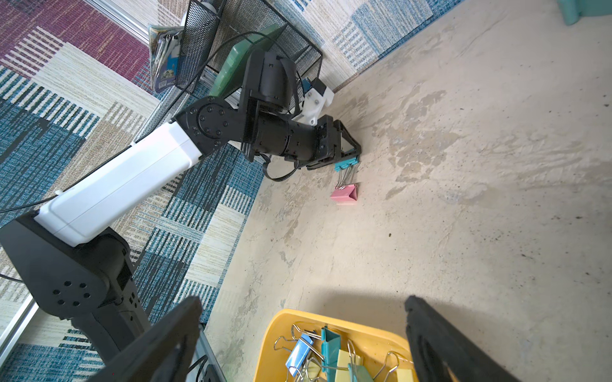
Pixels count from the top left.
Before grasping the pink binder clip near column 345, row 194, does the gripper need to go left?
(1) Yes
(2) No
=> (2) No
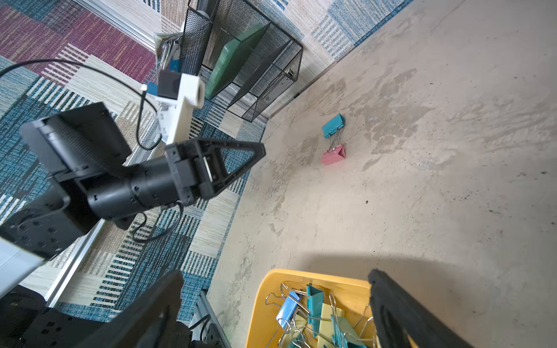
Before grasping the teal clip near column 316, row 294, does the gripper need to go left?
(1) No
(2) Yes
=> (1) No
